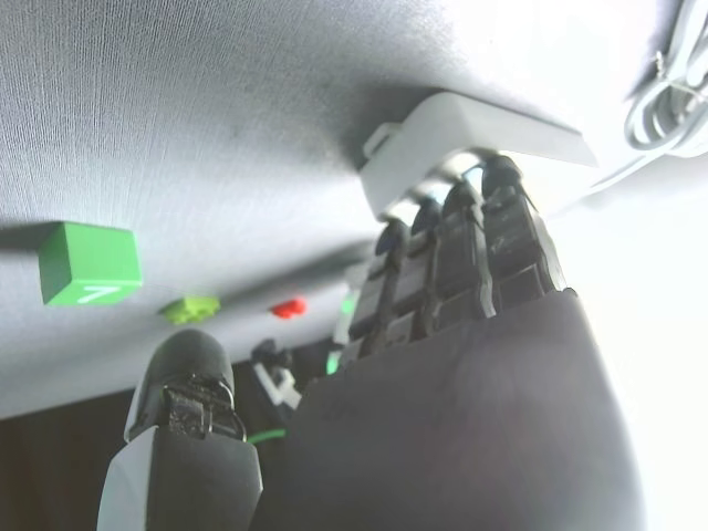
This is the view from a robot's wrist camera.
<question>I want to know how far the surface at (212,197) is from the camera.</question>
<answer>7.1in.</answer>
<question>I want to know how far the surface at (293,145) is from the camera.</question>
<answer>6.6in.</answer>
<question>I want to know how far the surface at (225,328) is from the camera.</question>
<answer>17.1in.</answer>
<question>I want to know how far the surface at (125,221) is from the camera.</question>
<answer>6.7in.</answer>
